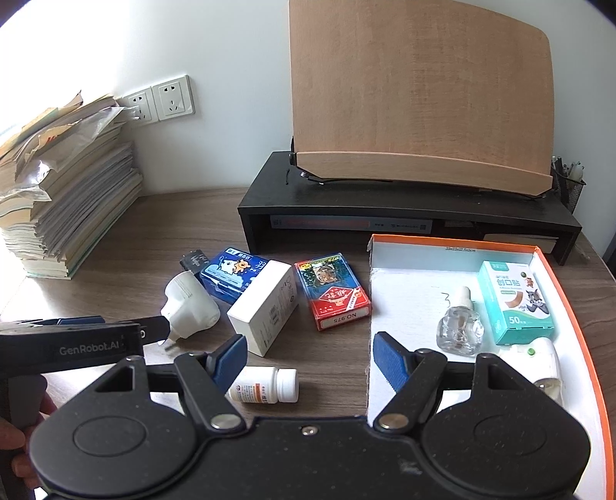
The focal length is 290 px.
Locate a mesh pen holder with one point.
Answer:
[569, 184]

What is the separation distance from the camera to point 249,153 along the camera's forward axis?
50.6 centimetres

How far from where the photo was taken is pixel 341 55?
0.28m

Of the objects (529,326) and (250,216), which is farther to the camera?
(250,216)

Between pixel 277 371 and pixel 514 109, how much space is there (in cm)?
43.9

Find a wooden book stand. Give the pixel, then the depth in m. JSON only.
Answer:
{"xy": [419, 96], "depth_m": 0.296}

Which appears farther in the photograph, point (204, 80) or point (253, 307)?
point (204, 80)

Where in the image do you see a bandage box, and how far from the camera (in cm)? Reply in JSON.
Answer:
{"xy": [516, 300], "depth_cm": 24.8}

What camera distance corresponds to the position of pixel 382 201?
0.33 meters

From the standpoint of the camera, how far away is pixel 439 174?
0.33 metres

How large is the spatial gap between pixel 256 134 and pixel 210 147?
0.334 ft

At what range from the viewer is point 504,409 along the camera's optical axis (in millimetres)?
52

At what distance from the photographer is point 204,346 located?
0.924 ft

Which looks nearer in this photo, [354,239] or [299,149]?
[299,149]

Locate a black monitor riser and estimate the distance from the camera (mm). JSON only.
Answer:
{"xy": [385, 207], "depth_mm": 316}

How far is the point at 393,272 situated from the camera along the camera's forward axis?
0.34 meters

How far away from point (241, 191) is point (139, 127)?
0.28m

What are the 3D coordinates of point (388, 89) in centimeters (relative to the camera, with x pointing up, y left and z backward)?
(22.6, -9.9, -29.9)

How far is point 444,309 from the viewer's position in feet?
0.95

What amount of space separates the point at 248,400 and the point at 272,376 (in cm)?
3.1

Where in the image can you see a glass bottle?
(457,327)

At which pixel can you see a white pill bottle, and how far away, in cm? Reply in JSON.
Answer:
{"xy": [266, 384], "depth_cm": 21.6}

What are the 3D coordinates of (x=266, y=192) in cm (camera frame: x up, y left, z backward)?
(9.8, 5.5, -35.7)
